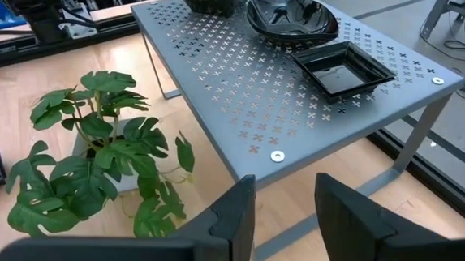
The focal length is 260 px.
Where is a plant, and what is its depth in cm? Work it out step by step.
Pixel: (60, 199)
Endpoints: (100, 210), (101, 71)
Apparent span = √((101 - 100)² + (210 - 71)²) = 139 px
Physical span ≈ 14.0 cm
Distance from the camera = focal length · physical span / apparent span = 260 · 14.0 / 139 = 26.2 cm
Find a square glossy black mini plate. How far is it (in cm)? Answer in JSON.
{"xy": [343, 70], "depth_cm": 22.7}
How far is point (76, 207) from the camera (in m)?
0.25
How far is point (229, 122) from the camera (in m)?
0.20
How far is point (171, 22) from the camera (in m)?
0.31
